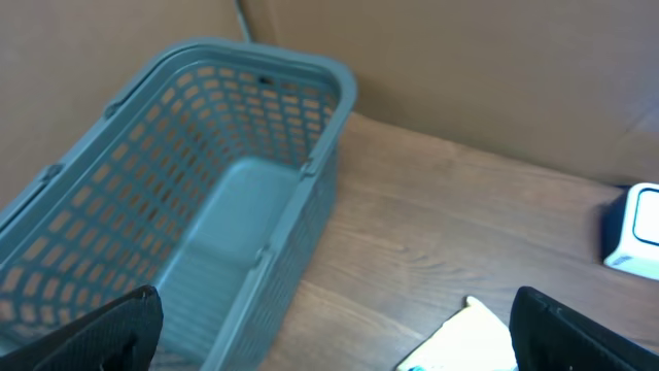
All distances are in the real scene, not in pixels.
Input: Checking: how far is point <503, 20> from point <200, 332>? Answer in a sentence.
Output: In the real scene, point <503, 20> and point <200, 332> are separated by 65.0 centimeters, point to point.
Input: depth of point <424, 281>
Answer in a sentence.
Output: The camera's distance to point <424, 281> comes out to 55.0 centimeters.
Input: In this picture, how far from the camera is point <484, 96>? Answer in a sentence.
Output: Measured from the camera, point <484, 96> is 59.3 centimeters away.
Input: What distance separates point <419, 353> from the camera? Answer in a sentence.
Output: Along the camera's viewing axis, point <419, 353> is 49.2 centimeters out.
